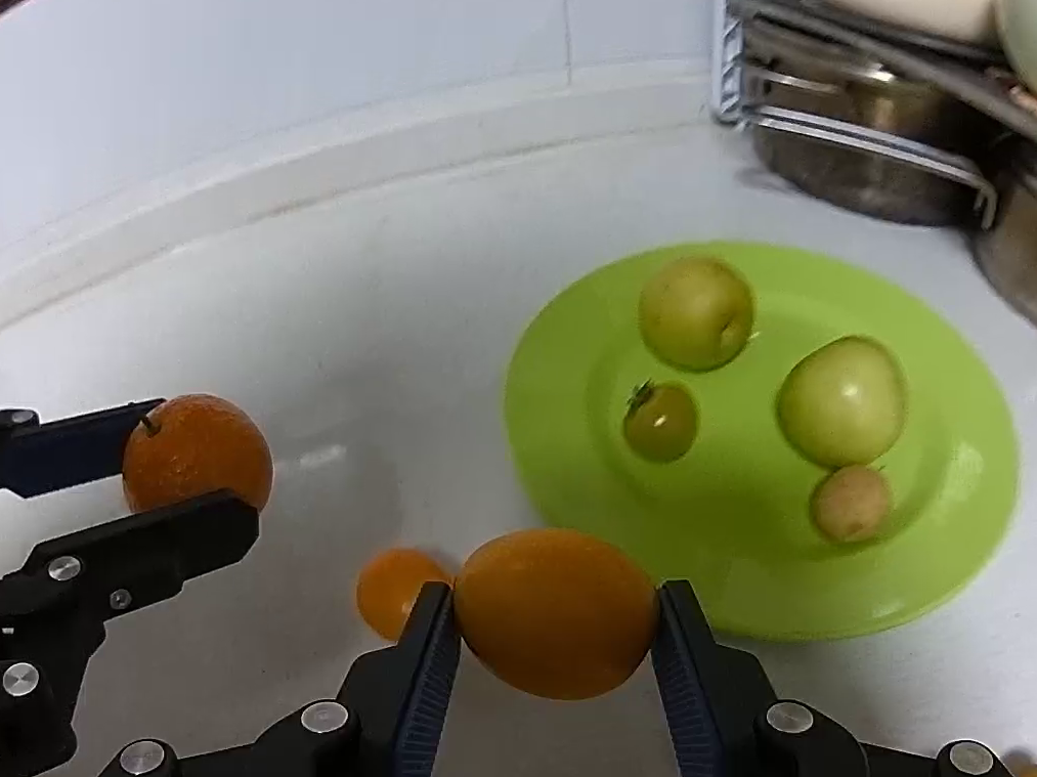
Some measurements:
Is a small leftward camera yaw a good way to centre the green plate at (x=946, y=544)? Answer in JSON.
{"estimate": "no"}
If a loop walks image rows from top to bottom, which of the small green tomato at (x=659, y=421) or the smooth oval orange at (x=557, y=612) does it hit last? Answer in JSON.
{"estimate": "the smooth oval orange"}
Suppose someone pokes the green plate at (x=946, y=544) so it slides left in the picture; does it go toward the centre or away from the centre of the frame? Answer in JSON.
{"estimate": "toward the centre"}
